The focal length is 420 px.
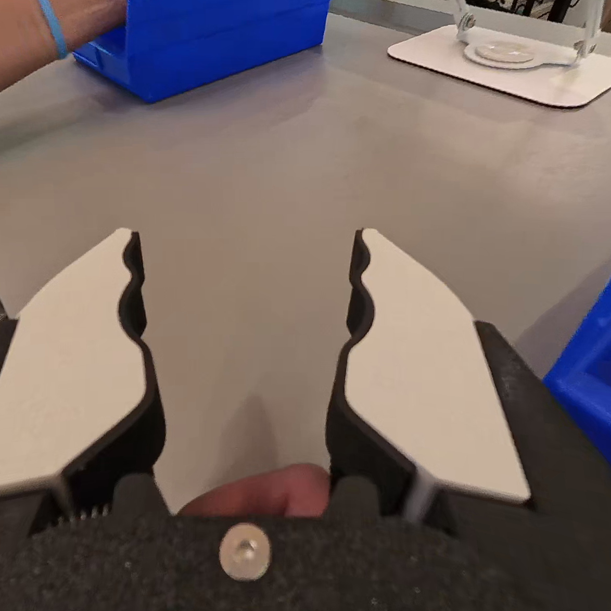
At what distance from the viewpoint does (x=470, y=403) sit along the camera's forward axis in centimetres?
7.9

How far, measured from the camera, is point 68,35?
0.318m

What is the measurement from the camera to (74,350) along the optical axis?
0.077 meters

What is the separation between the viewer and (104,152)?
0.334 meters

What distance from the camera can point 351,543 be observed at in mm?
55

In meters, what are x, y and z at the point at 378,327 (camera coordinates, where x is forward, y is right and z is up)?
(0.092, 0.014, -0.004)

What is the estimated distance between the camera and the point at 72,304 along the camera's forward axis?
0.087 metres

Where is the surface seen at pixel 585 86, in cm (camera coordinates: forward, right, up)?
(44.6, 27.8, 22.7)

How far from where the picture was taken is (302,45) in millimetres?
500

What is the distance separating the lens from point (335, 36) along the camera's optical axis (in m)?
0.548

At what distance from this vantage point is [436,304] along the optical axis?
3.91 inches

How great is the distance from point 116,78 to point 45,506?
0.458 metres

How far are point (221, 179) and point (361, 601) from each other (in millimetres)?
306

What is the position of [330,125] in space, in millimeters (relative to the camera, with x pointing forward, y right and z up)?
(382, 20, 171)
